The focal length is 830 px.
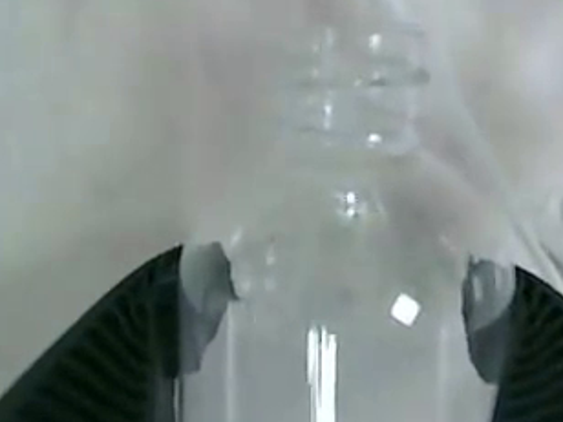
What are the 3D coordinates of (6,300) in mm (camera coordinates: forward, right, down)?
(151, -49, 16)

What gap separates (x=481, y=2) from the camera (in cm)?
14.7

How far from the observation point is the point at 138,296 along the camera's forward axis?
0.119 metres

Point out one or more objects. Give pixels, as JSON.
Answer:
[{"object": "clear bottle", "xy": [340, 364]}]

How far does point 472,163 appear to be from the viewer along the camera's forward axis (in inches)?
5.76

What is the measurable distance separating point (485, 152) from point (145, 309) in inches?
2.63

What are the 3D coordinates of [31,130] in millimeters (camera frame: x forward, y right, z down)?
(146, -44, -14)

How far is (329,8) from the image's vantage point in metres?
0.144

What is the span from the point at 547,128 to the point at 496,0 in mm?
25

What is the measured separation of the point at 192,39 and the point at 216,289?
47 millimetres

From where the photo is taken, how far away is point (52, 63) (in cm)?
14.5

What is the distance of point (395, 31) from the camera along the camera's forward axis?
144 mm

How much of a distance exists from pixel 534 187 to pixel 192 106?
0.063 m

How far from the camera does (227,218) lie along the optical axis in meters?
0.146

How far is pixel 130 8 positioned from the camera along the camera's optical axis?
0.477 ft
